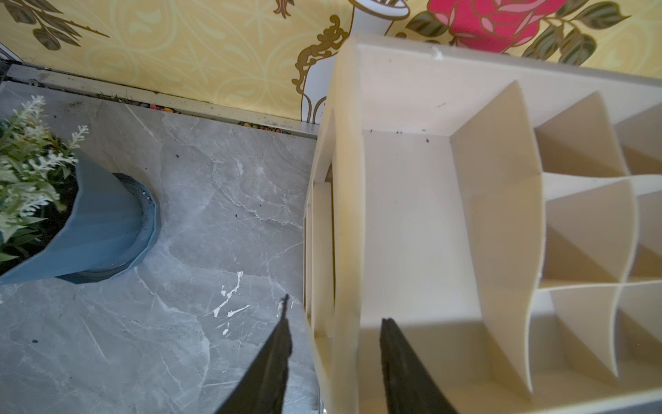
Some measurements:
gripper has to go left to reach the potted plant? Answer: yes
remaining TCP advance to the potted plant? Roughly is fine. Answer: about 11 cm
